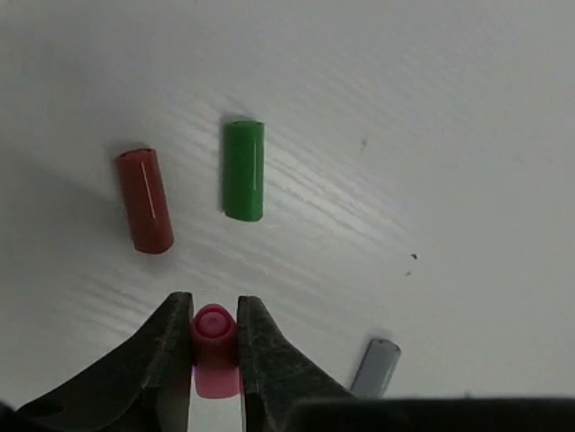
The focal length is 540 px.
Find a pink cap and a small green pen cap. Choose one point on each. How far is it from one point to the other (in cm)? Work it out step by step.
Pink cap: at (212, 330), depth ~ 13.7 cm
Small green pen cap: at (242, 135), depth ~ 16.4 cm
Gap in the image plane ~ 5.6 cm
Depth gap = 16.4 - 13.7 = 2.7 cm
Distance = sqrt(gap in the image plane**2 + depth gap**2) = sqrt(5.6**2 + 2.7**2) = 6.2 cm
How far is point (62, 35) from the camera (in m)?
0.14
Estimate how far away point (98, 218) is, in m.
0.16
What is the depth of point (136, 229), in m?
0.16
